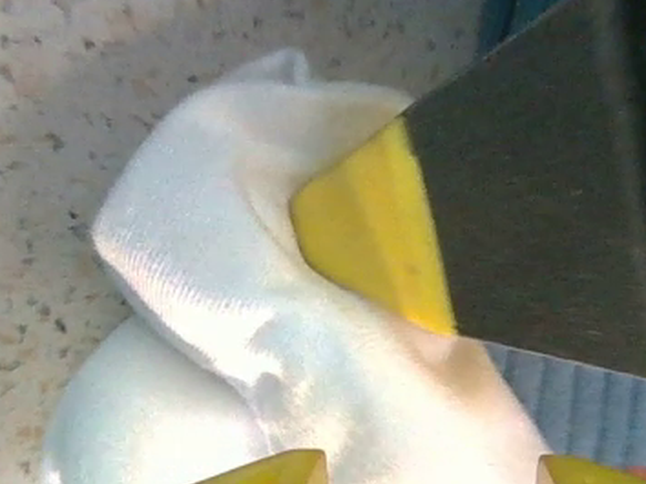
Straight-line distance, the surface at (385, 216) to the surface at (440, 373)? A rough figure will do.
The actual distance between the surface at (385, 216) and the surface at (440, 373) is close to 3 cm.

Of the surface at (52, 57) and the surface at (515, 220), which one is farther from the camera?
Ranking the surface at (515, 220) and the surface at (52, 57) by depth, the farther comes out as the surface at (52, 57).

Tell me: the surface at (385, 216) or the surface at (604, 426), which is nearer the camera?
Of the surface at (385, 216) and the surface at (604, 426), the lower depth value goes to the surface at (385, 216).

